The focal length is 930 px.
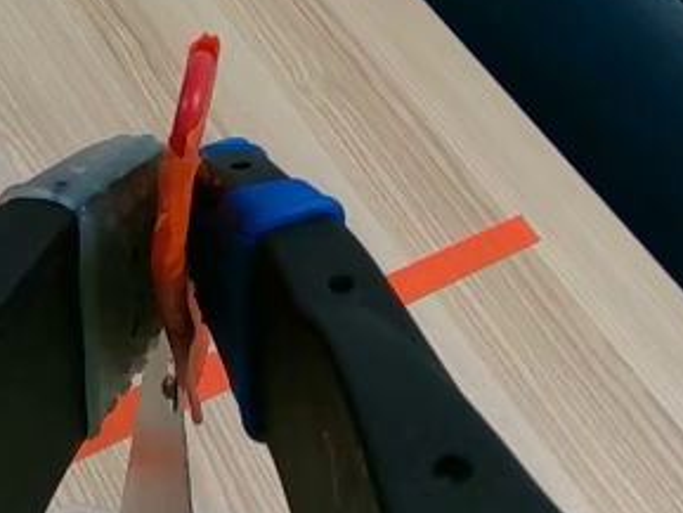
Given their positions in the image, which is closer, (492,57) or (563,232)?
(563,232)

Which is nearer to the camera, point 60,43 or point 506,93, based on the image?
point 60,43

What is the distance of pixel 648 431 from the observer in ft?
1.69

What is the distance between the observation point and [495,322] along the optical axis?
0.52 meters

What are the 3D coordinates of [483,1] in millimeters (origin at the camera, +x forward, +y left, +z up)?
(655, -101, 182)

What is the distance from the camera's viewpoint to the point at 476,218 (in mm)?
558

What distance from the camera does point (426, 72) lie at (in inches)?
24.20

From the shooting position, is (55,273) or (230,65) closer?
(55,273)

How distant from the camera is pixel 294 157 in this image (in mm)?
540

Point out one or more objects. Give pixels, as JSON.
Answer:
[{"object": "plate", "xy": [157, 499]}, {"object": "clip", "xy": [185, 145]}]

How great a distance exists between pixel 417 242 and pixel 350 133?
82 mm

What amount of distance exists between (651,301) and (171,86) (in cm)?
31.1

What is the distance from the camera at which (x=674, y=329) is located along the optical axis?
0.56 meters

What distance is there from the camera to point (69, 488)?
1.310 feet

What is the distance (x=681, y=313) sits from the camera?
56.8cm

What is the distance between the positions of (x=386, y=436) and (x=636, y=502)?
0.46 meters

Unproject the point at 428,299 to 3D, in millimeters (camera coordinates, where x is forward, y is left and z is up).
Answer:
(515, -47, -22)

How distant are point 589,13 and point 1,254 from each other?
0.60 meters
